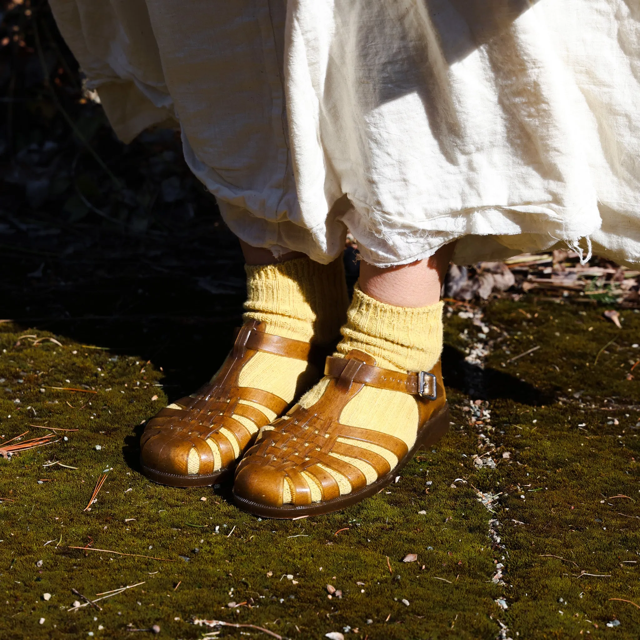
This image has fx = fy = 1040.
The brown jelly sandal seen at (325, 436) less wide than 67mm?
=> No
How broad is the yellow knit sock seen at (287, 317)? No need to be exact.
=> ~102mm
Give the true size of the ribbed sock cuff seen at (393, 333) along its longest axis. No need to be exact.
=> ~99mm
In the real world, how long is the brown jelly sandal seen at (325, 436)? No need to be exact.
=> ~238mm
